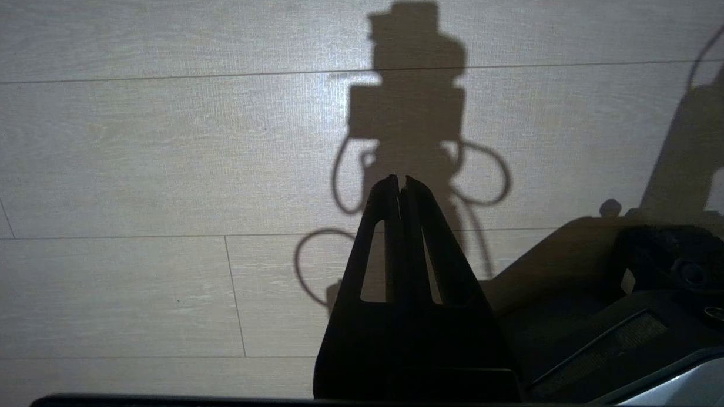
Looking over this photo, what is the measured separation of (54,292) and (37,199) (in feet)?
0.462

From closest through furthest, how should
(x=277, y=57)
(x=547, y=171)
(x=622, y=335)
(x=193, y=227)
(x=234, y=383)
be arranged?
(x=622, y=335), (x=277, y=57), (x=547, y=171), (x=193, y=227), (x=234, y=383)

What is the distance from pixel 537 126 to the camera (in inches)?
17.24

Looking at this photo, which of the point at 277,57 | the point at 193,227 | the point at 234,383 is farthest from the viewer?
the point at 234,383

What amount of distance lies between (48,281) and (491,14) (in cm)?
66.7

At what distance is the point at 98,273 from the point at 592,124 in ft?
2.173

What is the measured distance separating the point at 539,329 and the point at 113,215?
1.821 ft

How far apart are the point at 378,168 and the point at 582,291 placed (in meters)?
0.323

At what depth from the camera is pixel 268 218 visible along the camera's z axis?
0.487 m

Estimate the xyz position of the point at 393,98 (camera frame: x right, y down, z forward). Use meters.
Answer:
(0.036, -0.119, 0.434)

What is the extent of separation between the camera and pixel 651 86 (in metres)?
0.419

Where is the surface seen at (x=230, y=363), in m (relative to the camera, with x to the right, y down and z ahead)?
(-0.197, 0.239, 0.568)

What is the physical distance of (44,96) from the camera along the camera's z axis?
1.462ft

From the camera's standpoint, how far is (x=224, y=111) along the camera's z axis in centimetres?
44.4

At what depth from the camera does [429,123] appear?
44.1cm

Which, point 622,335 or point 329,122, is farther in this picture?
point 329,122

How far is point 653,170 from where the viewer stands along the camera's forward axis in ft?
1.477

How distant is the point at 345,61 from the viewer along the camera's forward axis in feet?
1.382

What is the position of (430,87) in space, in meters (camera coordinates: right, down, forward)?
(0.077, -0.130, 0.428)

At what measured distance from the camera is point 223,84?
0.434m

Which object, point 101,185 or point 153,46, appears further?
point 101,185

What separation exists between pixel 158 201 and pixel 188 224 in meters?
0.046

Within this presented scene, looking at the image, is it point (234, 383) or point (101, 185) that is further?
point (234, 383)
